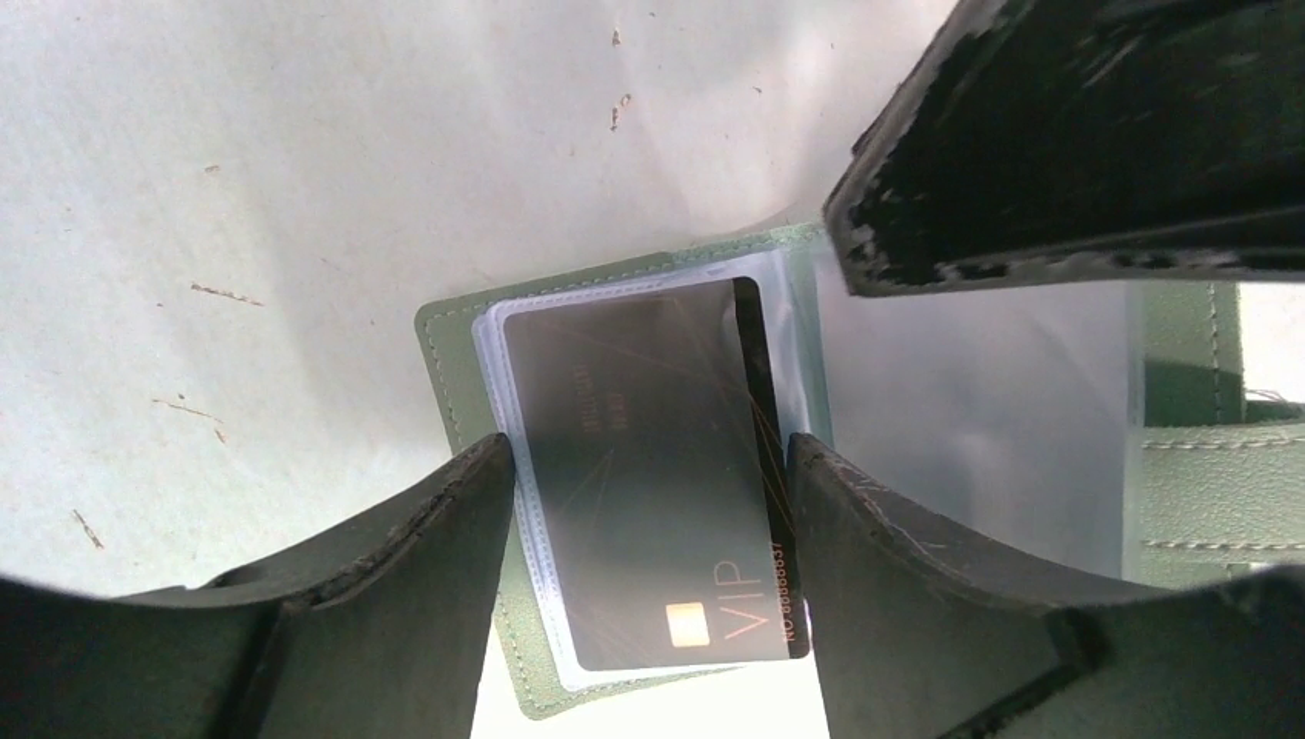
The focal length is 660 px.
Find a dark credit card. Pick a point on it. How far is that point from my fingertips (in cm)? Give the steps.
Where the fingertips would meet: pixel (648, 451), depth ≈ 14.9 cm
Dark credit card: pixel (639, 510), depth ≈ 14.5 cm
Ahead = object depth − fingertip depth = 14.5 − 14.9 = -0.4 cm
Right of the fingertips ≈ -0.2 cm
Down from the fingertips ≈ 1.2 cm
Total distance = √(ahead² + right² + down²) = √((-0.4)² + (-0.2)² + 1.2²) = 1.3 cm
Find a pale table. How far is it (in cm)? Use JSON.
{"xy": [233, 185], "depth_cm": 14.1}
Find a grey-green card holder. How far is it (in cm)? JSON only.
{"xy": [450, 351], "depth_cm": 14.9}
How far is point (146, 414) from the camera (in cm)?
15.0
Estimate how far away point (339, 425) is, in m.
0.152
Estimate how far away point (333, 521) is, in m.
0.156
